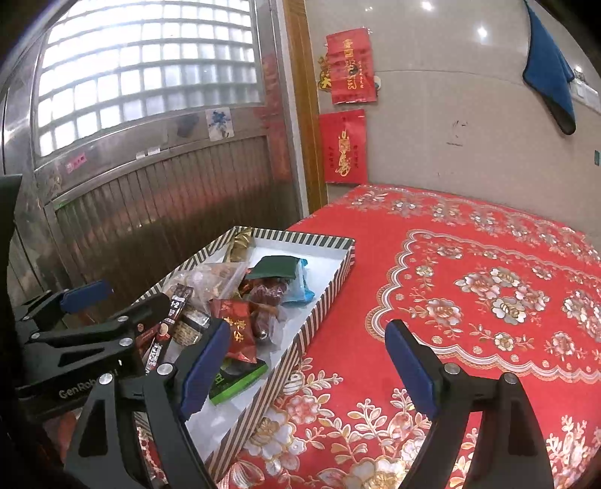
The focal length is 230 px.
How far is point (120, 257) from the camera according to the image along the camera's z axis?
0.360 meters

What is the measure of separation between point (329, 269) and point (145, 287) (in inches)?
16.01

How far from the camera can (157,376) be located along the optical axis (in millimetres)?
62

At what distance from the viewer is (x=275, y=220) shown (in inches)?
29.46

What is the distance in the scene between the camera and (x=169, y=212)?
444 mm

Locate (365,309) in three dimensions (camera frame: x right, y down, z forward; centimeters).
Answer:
(6.8, 5.9, 25.5)

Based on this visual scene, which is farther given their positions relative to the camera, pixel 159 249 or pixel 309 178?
pixel 309 178

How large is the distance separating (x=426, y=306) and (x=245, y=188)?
21.46 inches

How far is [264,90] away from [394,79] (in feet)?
1.313

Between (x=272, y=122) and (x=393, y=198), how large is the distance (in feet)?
1.395

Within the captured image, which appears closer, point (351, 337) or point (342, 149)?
point (351, 337)

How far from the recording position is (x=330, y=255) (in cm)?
34.2

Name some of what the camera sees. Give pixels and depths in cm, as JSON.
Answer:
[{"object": "red floral tablecloth", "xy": [469, 301], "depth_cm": 23.5}, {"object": "dark green pouch", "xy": [276, 268], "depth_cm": 26.3}, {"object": "red packet", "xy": [237, 331], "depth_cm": 17.8}]

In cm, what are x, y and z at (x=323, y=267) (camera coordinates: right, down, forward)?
(2.4, 1.3, 32.8)

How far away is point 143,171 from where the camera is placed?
36.3 cm

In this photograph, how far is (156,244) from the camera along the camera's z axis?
1.410 ft

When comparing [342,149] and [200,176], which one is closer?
[200,176]

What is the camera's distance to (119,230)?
350 mm
